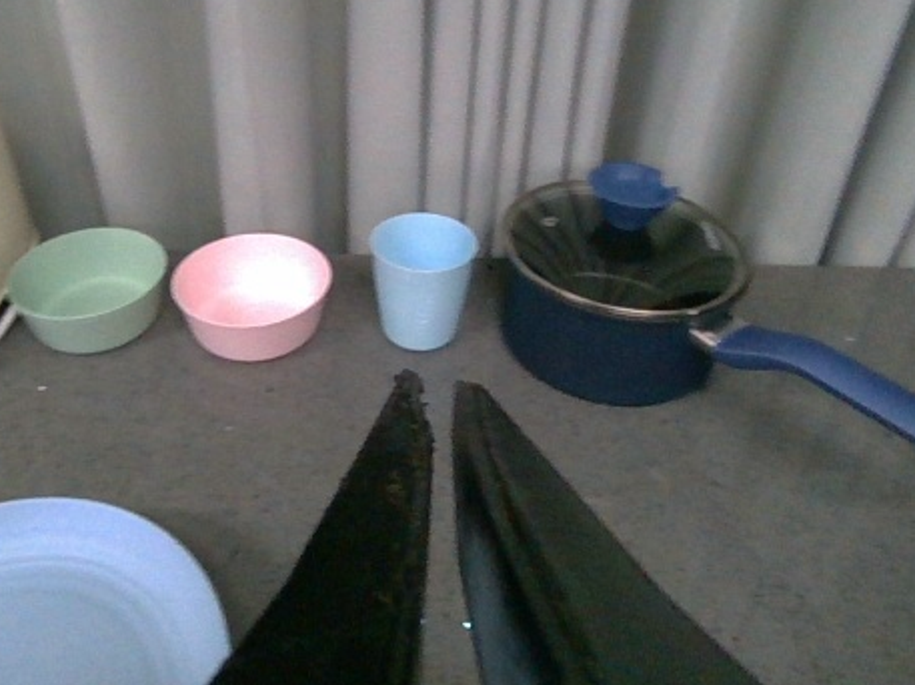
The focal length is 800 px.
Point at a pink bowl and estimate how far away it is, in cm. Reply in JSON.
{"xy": [249, 293], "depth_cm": 63.3}
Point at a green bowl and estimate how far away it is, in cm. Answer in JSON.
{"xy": [85, 289], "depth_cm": 64.1}
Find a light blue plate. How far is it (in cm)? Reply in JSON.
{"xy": [27, 597], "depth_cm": 40.5}
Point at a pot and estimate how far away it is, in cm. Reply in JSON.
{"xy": [627, 277], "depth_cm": 52.6}
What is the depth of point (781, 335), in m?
0.48
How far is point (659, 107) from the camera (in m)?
0.64
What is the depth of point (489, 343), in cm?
60.1
